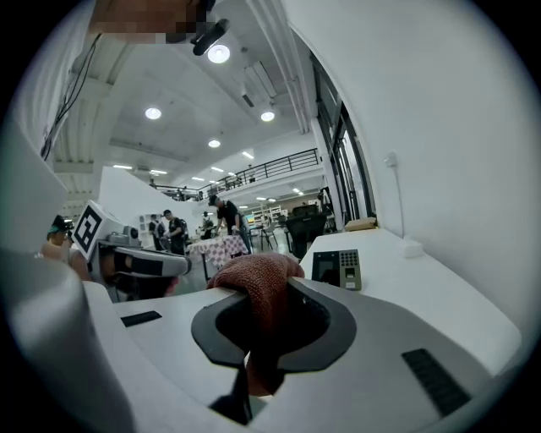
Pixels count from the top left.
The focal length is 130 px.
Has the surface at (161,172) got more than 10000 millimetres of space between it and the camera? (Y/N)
N
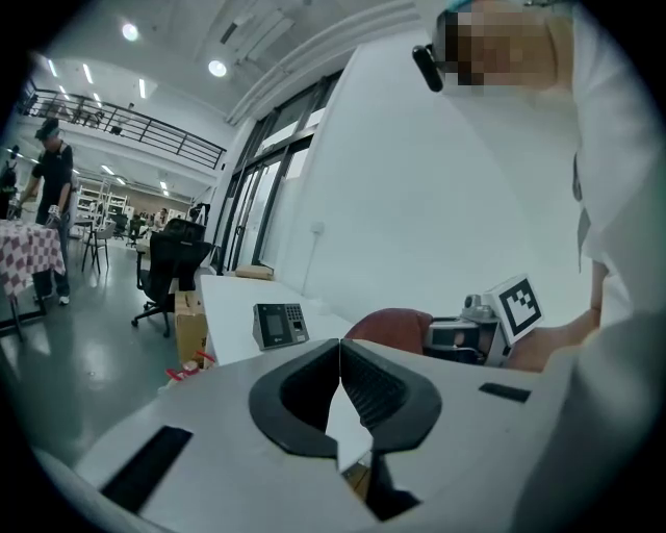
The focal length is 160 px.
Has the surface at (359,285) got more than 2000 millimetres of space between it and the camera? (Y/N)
N
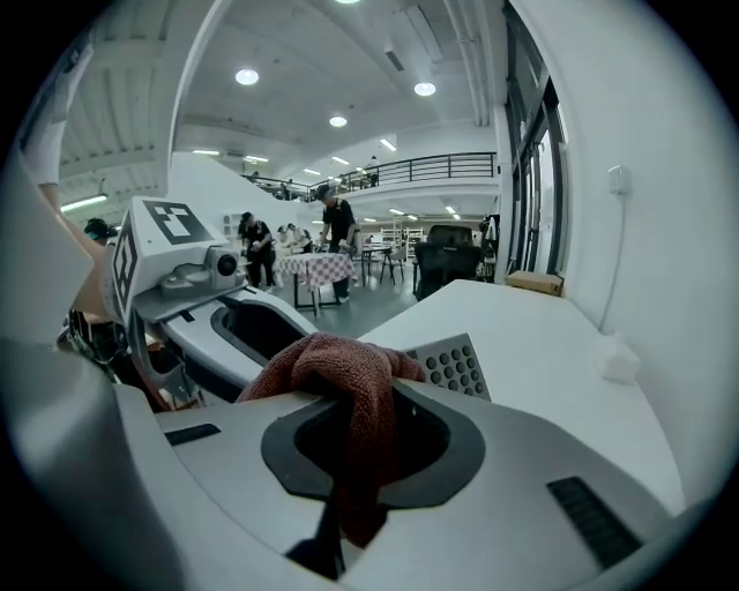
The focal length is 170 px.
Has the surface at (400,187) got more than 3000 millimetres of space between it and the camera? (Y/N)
Y
